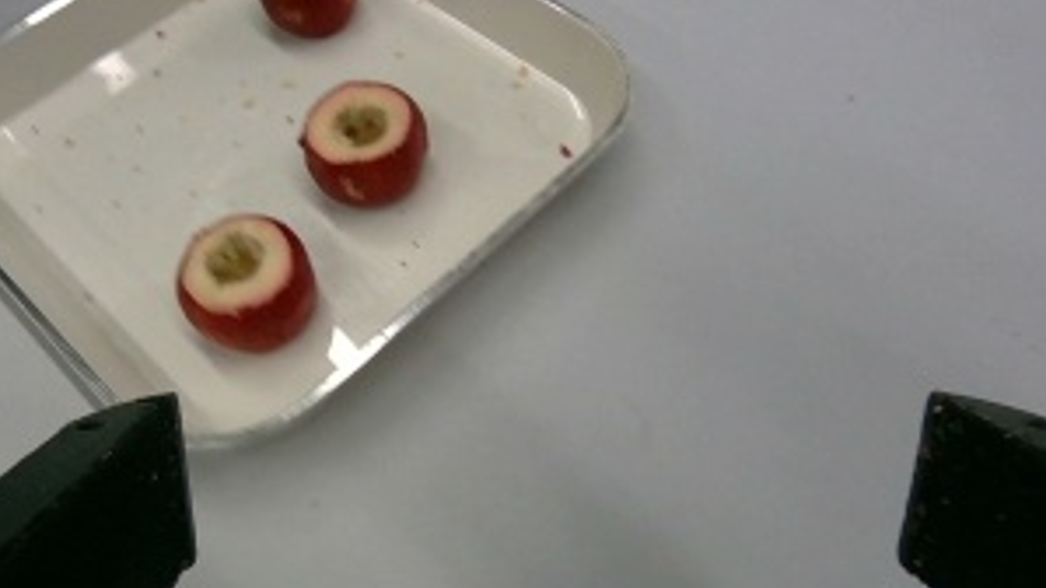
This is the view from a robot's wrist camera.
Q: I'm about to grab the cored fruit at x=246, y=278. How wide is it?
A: 2.9 centimetres.
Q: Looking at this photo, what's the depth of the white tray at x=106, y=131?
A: 21.2 centimetres.
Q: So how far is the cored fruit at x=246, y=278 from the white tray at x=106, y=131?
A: 8.5 centimetres.
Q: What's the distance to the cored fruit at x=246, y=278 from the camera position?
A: 16.6 centimetres.
